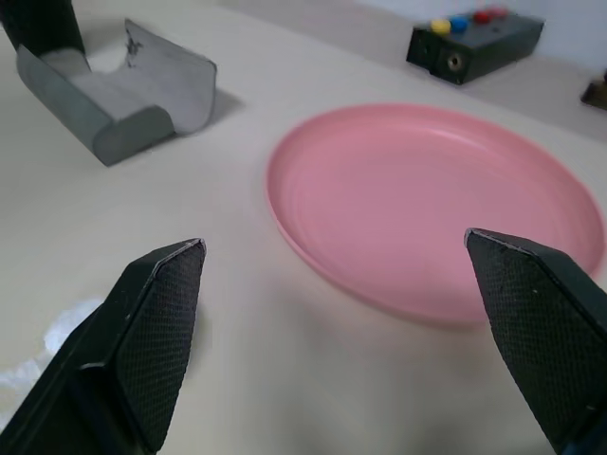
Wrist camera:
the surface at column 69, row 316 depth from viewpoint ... 7.1 inches.
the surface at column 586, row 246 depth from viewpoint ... 8.3 inches.
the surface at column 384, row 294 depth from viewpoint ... 7.7 inches.
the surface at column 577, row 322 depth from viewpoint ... 2.5 inches.
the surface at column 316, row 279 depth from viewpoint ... 8.0 inches.
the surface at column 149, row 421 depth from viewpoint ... 2.6 inches.
